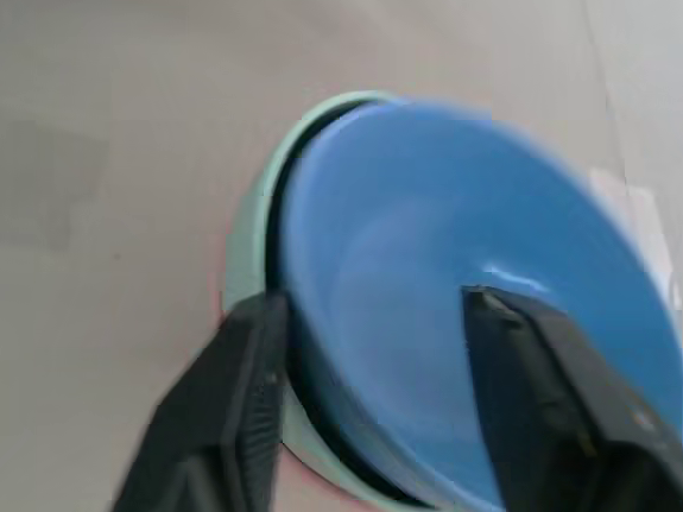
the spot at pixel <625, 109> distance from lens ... 40.2 centimeters
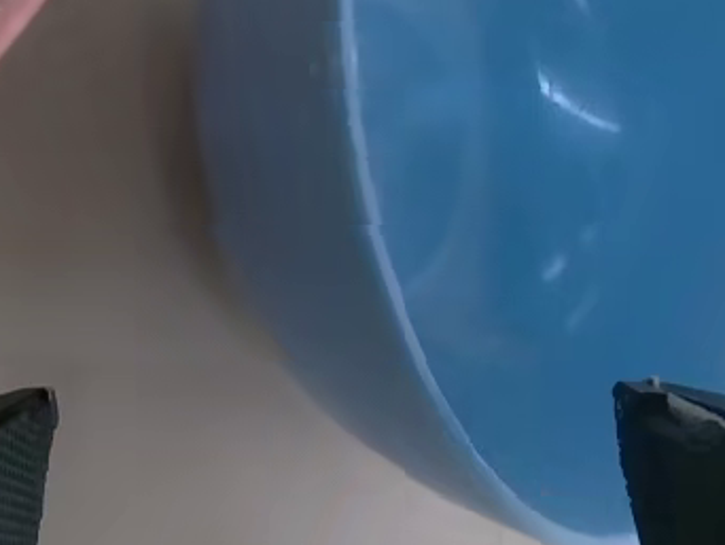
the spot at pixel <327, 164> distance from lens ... 8.8 centimeters
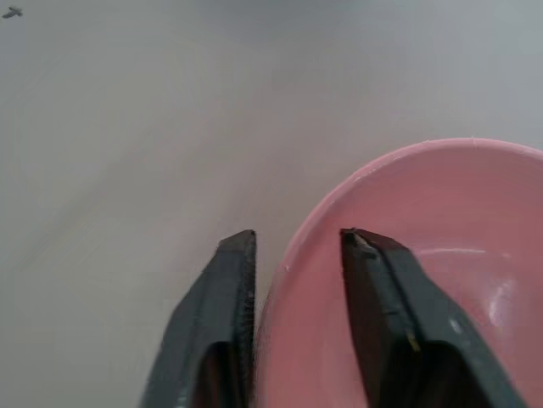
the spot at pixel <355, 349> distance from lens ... 8.2 centimeters
